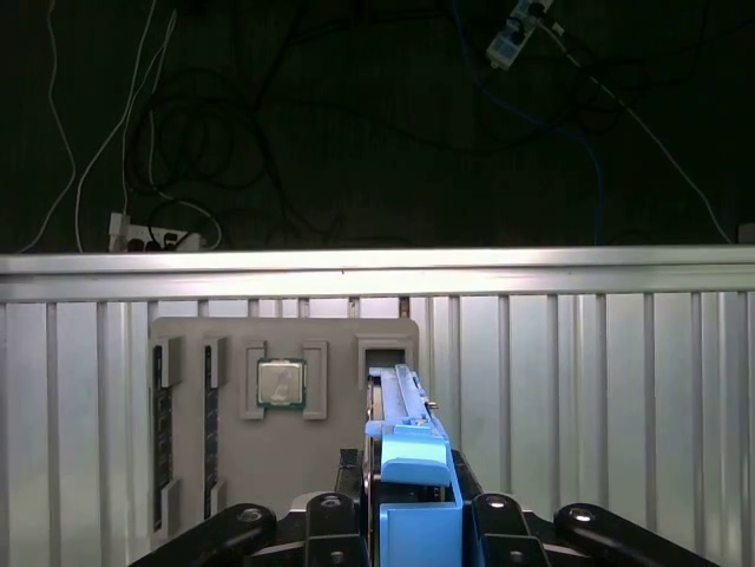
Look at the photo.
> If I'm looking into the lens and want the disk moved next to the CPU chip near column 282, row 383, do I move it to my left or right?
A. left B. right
B. right
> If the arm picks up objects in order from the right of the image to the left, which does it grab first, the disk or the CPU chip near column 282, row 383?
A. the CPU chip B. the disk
B. the disk
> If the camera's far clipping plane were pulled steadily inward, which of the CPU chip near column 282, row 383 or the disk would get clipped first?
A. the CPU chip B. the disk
A. the CPU chip
